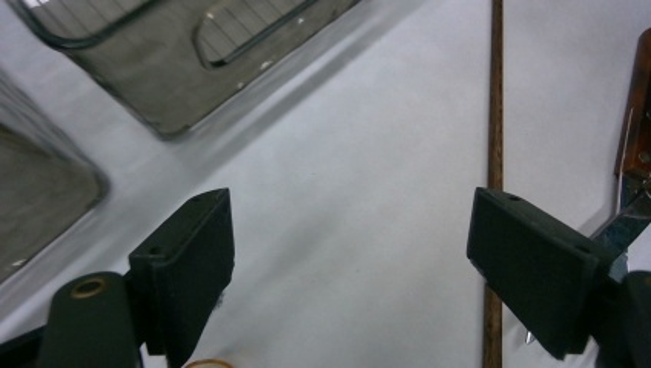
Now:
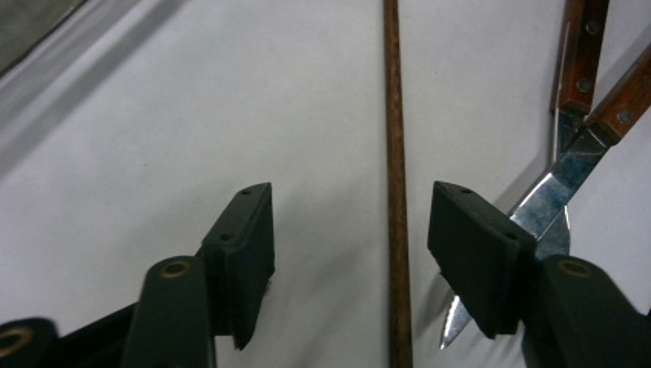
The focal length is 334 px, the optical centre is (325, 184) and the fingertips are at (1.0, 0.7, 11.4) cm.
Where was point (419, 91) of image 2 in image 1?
[514, 146]
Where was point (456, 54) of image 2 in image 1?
[543, 121]
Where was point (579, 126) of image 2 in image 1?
[639, 188]
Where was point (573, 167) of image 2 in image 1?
[634, 220]
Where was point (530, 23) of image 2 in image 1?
[600, 105]
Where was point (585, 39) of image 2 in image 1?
[646, 122]
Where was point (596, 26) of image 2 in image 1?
out of view
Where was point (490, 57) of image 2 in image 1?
[568, 127]
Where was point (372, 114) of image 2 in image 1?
[478, 159]
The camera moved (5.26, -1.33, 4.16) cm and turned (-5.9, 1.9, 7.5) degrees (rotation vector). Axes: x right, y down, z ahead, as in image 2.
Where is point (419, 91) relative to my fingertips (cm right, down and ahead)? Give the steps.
Match in image 1: (514, 146)
Lens distortion: small
Without the rotation = (514, 146) rotated by (5.9, -1.9, -7.5) degrees = (495, 88)
Disparity in x = 495 - 419 = 76 px
Pixels from centre = 495 - 325 = 170 px
Depth = (focal length * move right - pixels from centre * move ahead) / disparity = (334 * 5.26 - 170 * 4.16) / 76 = (1756.84 - 707.2) / 76 = 1049.64 / 76 = 13.8 cm
Right of the camera = (x - centre x) * depth / focal length = (419 - 325) * 13.8 / 334 = 3.9 cm
Down from the camera = (y - centre y) * depth / focal length = (91 - 184) * 13.8 / 334 = -3.8 cm
From the fingertips = (right, down, depth) - fingertips = (3.9, -3.8, 13.8) - (1.0, 0.7, 11.4) = (2.9, -4.5, 2.4) cm
Would the fingertips close on that exact spot? no
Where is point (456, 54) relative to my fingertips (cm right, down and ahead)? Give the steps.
Match in image 1: (543, 121)
Lens distortion: small
Without the rotation = (543, 121) rotated by (5.9, -1.9, -7.5) degrees = (521, 59)
Disparity in x = 521 - 456 = 65 px
Pixels from centre = 521 - 325 = 196 px
Depth = (focal length * move right - pixels from centre * move ahead) / disparity = (334 * 5.26 - 196 * 4.16) / 65 = (1756.84 - 815.36) / 65 = 941.48 / 65 = 14.5 cm
Right of the camera = (x - centre x) * depth / focal length = (456 - 325) * 14.5 / 334 = 5.7 cm
Down from the camera = (y - centre y) * depth / focal length = (54 - 184) * 14.5 / 334 = -5.6 cm
From the fingertips = (right, down, depth) - fingertips = (5.7, -5.6, 14.5) - (1.0, 0.7, 11.4) = (4.7, -6.3, 3.1) cm
Would the fingertips close on that exact spot? no
